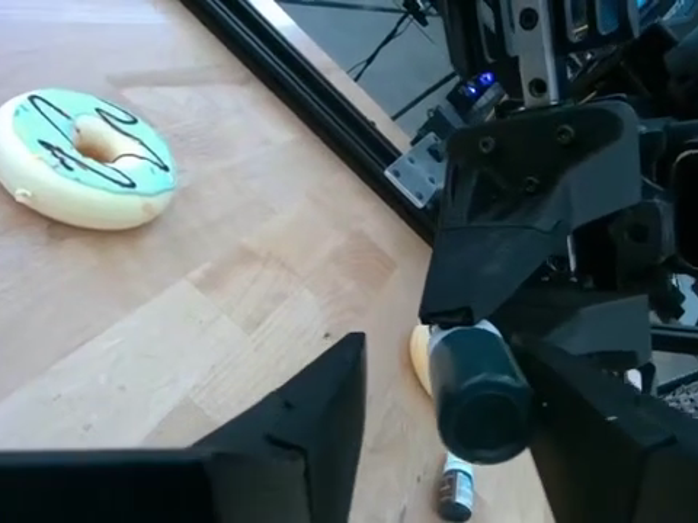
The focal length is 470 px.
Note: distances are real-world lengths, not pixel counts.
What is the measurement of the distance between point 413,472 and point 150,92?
30.6cm

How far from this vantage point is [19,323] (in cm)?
20.2

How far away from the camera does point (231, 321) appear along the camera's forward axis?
26.3cm

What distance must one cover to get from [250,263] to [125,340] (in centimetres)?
9.2

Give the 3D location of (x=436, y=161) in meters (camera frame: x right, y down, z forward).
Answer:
(0.100, -0.112, 0.524)

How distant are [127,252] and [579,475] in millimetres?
237

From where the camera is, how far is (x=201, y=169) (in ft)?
1.061

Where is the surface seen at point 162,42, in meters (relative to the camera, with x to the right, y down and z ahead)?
(-0.146, -0.173, 0.387)

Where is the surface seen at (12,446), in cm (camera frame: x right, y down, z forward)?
(-11.8, 6.5, 17.6)

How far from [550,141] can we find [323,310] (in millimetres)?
202

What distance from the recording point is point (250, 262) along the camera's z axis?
29.8 cm

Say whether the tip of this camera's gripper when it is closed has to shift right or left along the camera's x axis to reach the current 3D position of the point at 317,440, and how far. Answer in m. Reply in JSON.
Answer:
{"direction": "left", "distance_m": 0.025}

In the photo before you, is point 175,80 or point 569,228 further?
point 175,80

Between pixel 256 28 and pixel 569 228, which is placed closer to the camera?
pixel 569 228

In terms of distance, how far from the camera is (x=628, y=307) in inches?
5.56

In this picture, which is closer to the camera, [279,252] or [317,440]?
[317,440]

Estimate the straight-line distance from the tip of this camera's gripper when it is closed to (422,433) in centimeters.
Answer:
20.7

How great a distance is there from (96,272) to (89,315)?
2.5 centimetres

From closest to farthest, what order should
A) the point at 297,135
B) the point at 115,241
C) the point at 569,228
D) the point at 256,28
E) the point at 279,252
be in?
the point at 569,228
the point at 115,241
the point at 279,252
the point at 297,135
the point at 256,28

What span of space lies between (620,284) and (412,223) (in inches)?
11.69

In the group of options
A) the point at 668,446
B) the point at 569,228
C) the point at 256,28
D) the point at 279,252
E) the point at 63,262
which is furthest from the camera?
the point at 256,28

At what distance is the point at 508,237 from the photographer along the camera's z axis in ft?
0.382

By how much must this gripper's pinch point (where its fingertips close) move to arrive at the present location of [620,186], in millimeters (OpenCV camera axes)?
(58, -42, 21)

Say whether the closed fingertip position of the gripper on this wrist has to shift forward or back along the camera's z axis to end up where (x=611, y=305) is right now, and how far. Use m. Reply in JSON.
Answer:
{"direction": "forward", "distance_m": 0.032}

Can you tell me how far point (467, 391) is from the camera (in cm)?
8.3

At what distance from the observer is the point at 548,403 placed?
8.2 cm

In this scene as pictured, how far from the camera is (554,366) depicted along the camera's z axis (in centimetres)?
8.2
